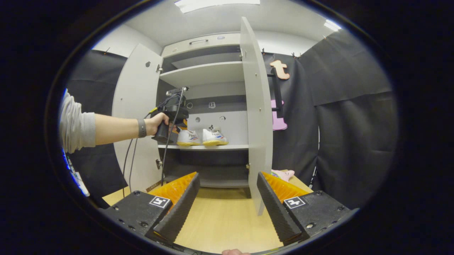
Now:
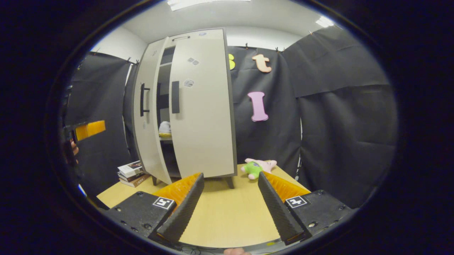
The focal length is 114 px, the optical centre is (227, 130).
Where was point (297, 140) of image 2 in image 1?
[314, 149]
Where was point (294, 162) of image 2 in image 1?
[310, 171]
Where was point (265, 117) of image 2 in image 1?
[284, 125]
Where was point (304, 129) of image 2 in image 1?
[322, 139]
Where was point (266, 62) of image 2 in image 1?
[284, 68]
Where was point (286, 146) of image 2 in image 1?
[303, 155]
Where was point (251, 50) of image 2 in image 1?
[268, 56]
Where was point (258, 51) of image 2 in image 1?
[275, 56]
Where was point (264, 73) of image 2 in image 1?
[283, 80]
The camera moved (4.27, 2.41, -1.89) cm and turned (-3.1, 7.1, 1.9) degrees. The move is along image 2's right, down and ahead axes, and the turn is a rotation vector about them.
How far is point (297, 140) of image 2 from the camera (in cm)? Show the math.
Same point in image 1: (314, 149)
Lens distortion: too large to triangulate
Depth: about 103.4 cm
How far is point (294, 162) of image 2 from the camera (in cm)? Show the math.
Same point in image 1: (310, 171)
Lens distortion: too large to triangulate
Depth: about 107.2 cm
